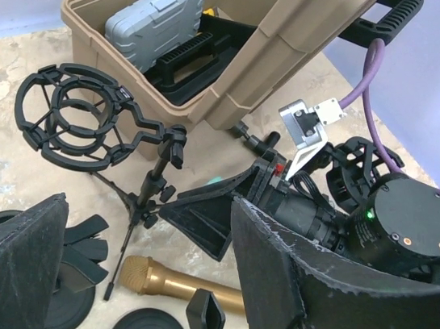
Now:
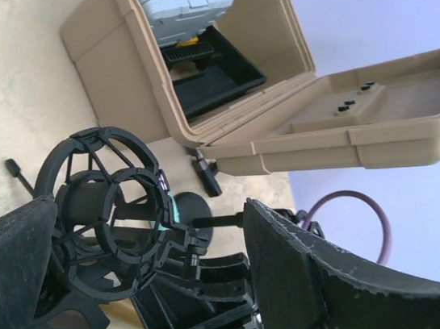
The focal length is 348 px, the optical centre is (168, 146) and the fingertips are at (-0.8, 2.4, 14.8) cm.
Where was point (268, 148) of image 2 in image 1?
[224, 85]
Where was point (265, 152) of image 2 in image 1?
[225, 89]
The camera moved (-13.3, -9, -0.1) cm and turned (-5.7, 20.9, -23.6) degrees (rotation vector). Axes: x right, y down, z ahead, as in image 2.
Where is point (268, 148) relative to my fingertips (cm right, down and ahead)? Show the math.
In image 1: (224, 85)
Lens distortion: small
Corrected for the turn = (224, 85) rotated by (5.7, -20.9, 23.6) degrees = (127, 52)
Shift in x = 127 − 268 = -141 px
Pixels from centre = 127 − 168 = -41 px
Depth = (focal length × move right − pixels from centre × move ahead) ÷ shift = (348 × (-13.3) − (-41) × (-0.1)) ÷ (-141) = (-4628.4 − 4.1) ÷ (-141) = -4632.5 ÷ (-141) = 32.9 cm
Right of the camera = (x − centre x) × depth ÷ focal length = (268 − 168) × 32.9 ÷ 348 = 9.5 cm
Down from the camera = (y − centre y) × depth ÷ focal length = (148 − 146) × 32.9 ÷ 348 = 0.2 cm
Offset = (right, down, depth) − fingertips = (9.5, 0.2, 32.9) − (-0.8, 2.4, 14.8) = (10.3, -2.2, 18.1) cm
If I closed now, would that point be between the fingertips? no
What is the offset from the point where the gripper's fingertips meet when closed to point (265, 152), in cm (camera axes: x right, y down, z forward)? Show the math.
In image 1: (225, 89)
Lens distortion: small
Corrected for the turn = (225, 89) rotated by (5.7, -20.9, 23.6) degrees = (126, 56)
Shift in x = 126 − 265 = -139 px
Pixels from centre = 126 − 168 = -42 px
Depth = (focal length × move right − pixels from centre × move ahead) ÷ shift = (348 × (-13.3) − (-42) × (-0.1)) ÷ (-139) = (-4628.4 − 4.2) ÷ (-139) = -4632.6 ÷ (-139) = 33.3 cm
Right of the camera = (x − centre x) × depth ÷ focal length = (265 − 168) × 33.3 ÷ 348 = 9.3 cm
Down from the camera = (y − centre y) × depth ÷ focal length = (152 − 146) × 33.3 ÷ 348 = 0.6 cm
Offset = (right, down, depth) − fingertips = (9.3, 0.6, 33.3) − (-0.8, 2.4, 14.8) = (10.1, -1.8, 18.5) cm
If I closed now, would that point be between the fingertips? no
